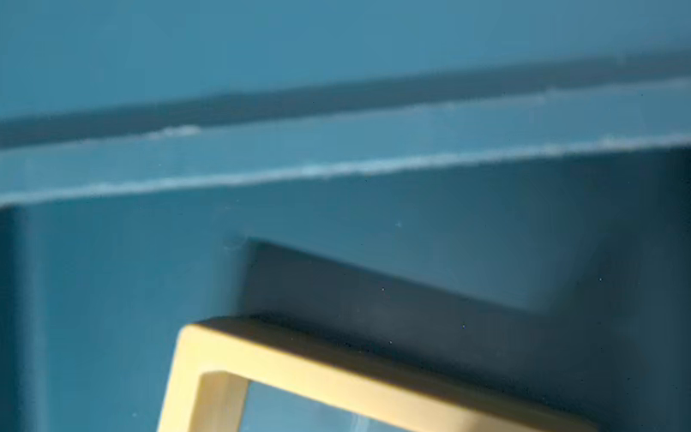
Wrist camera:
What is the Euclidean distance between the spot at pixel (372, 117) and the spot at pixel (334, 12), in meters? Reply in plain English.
The spot at pixel (372, 117) and the spot at pixel (334, 12) are 0.013 m apart.

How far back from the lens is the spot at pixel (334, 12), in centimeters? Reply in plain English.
The z-distance from the camera to the spot at pixel (334, 12) is 7.0 cm.

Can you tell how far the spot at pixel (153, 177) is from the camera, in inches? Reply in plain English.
The range from the camera to the spot at pixel (153, 177) is 3.0 in.

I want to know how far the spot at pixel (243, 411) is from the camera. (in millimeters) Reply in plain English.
The spot at pixel (243, 411) sits 142 mm from the camera.

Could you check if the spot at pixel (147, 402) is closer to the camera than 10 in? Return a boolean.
True

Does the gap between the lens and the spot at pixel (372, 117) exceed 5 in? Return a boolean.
False

